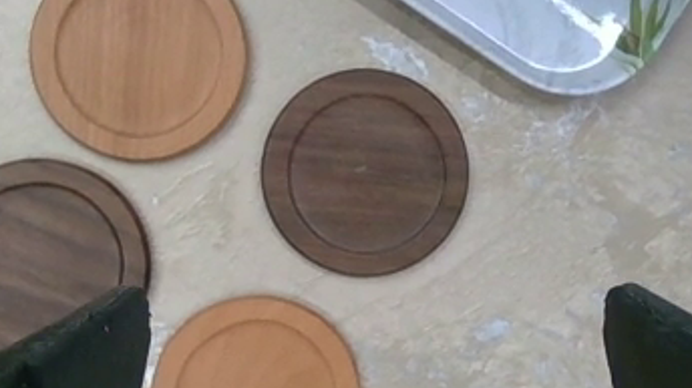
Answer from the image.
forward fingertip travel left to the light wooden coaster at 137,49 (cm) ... 18.2
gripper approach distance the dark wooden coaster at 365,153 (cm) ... 15.5
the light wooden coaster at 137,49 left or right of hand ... left
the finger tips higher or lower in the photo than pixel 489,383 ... higher
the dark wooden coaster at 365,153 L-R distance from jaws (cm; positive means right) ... -0.6
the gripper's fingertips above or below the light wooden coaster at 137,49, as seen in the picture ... below
